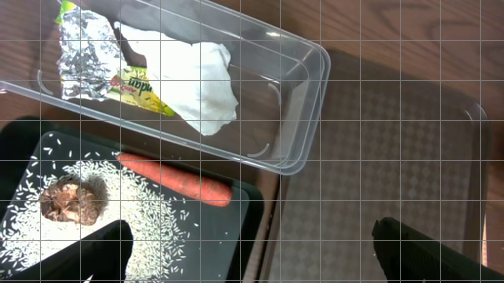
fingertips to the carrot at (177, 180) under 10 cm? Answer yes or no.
no
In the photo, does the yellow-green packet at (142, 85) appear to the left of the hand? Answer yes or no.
yes
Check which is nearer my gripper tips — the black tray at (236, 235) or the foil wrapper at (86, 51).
the black tray
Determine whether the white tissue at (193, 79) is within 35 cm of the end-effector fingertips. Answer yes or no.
yes
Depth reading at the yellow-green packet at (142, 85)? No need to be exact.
about 30 cm
